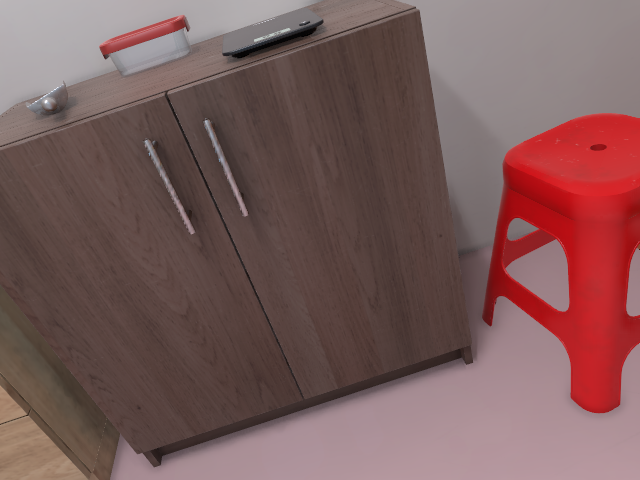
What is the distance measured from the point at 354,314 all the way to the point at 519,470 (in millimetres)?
426

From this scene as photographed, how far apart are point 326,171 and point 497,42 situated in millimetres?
663

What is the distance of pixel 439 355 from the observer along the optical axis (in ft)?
3.841

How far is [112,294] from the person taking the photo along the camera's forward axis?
0.892 meters

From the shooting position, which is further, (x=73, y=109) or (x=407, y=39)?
(x=73, y=109)

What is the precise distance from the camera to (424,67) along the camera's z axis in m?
0.775

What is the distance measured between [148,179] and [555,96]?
3.486ft

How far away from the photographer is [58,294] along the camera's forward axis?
87.4 cm

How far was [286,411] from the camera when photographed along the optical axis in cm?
118.4

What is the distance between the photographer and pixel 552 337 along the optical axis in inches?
45.77

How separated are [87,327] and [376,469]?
0.639m

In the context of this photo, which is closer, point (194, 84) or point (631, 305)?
point (194, 84)

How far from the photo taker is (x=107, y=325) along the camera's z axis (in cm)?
92.4

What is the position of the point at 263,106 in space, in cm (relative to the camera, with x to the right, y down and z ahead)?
(-8.8, -20.8, 76.6)

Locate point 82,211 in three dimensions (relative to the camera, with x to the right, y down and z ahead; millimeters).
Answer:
(-388, -47, 804)

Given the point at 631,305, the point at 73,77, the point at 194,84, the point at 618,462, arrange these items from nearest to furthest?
the point at 194,84, the point at 618,462, the point at 73,77, the point at 631,305

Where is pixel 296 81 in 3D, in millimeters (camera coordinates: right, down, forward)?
(-36, -243, 755)

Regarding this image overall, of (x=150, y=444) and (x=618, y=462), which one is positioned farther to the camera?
(x=150, y=444)

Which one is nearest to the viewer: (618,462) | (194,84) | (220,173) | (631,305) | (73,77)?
(194,84)

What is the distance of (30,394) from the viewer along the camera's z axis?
1004 mm

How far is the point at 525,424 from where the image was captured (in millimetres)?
1005

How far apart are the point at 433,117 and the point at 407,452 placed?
67.9 cm

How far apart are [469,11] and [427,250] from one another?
60.5 centimetres
